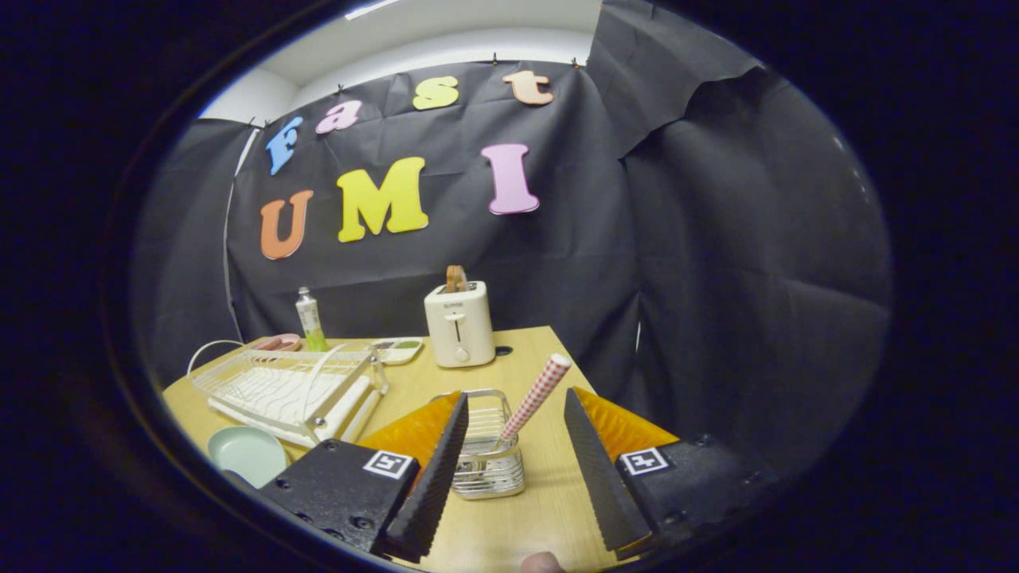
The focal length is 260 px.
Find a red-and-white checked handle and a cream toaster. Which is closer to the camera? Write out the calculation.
Red-and-white checked handle: at (525, 411), depth ≈ 14.6 cm
Cream toaster: at (458, 317), depth ≈ 45.6 cm
Depths: 14.6 < 45.6
Closer: red-and-white checked handle
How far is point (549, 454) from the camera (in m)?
0.23
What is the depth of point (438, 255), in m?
0.80
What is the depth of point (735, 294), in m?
0.39
